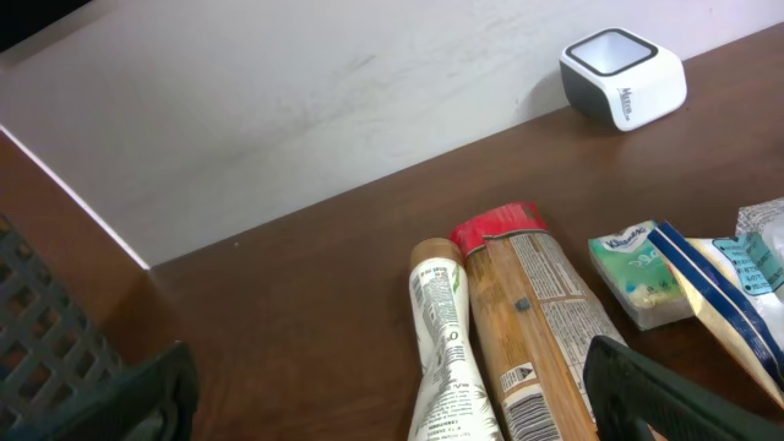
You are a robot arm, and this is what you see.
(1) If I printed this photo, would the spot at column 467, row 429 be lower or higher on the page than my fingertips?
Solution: The spot at column 467, row 429 is lower in the photo.
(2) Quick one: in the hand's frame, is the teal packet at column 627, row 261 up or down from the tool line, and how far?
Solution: It's 71 mm down.
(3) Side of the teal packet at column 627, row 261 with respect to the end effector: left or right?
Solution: Right, judging by the image.
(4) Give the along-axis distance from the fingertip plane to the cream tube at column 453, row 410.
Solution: 78 mm along the approach axis.
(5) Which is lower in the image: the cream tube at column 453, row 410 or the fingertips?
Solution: In the image, the cream tube at column 453, row 410 appears lower than the fingertips.
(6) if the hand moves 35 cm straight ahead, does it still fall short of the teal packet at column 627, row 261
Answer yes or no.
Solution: No
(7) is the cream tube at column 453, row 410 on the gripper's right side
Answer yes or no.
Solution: Yes
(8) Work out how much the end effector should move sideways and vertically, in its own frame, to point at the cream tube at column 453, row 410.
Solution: You'd move 33 mm right and 116 mm down.
